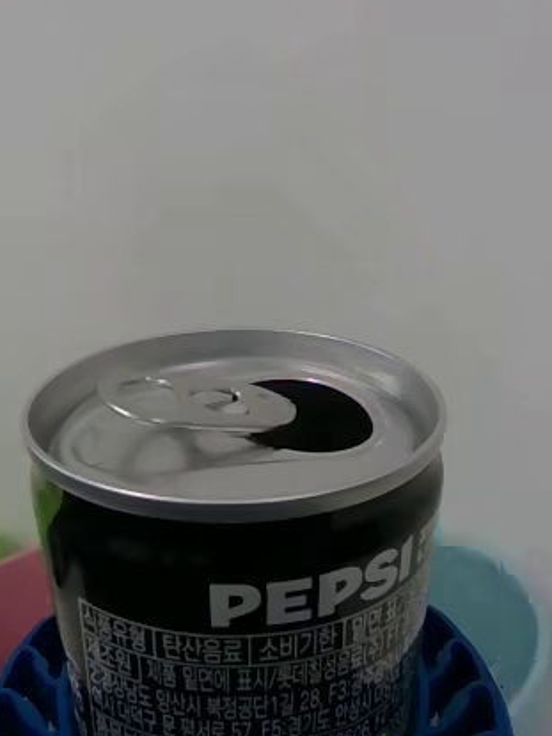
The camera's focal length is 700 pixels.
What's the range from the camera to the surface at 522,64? 28.6cm
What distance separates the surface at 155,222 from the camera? 38.2cm
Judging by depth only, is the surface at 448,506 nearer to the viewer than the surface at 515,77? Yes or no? No
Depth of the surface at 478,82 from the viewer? 29.5cm
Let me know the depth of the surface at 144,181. 37.8cm
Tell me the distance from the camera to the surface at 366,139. 32.1cm
